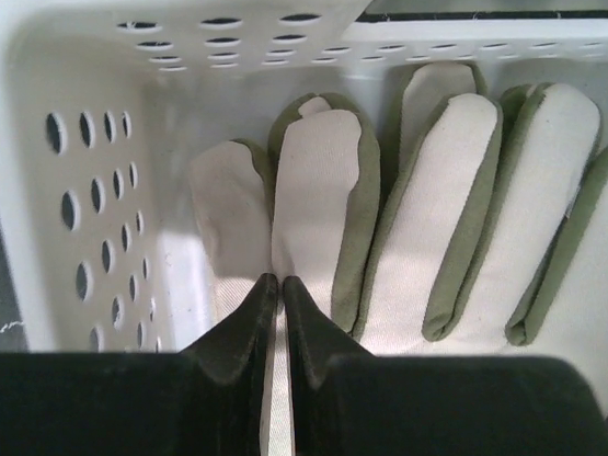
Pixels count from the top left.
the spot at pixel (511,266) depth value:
15 cm
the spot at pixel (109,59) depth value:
10 cm
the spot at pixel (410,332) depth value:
15 cm
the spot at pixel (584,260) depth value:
15 cm
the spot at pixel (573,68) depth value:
15 cm
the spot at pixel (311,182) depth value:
13 cm
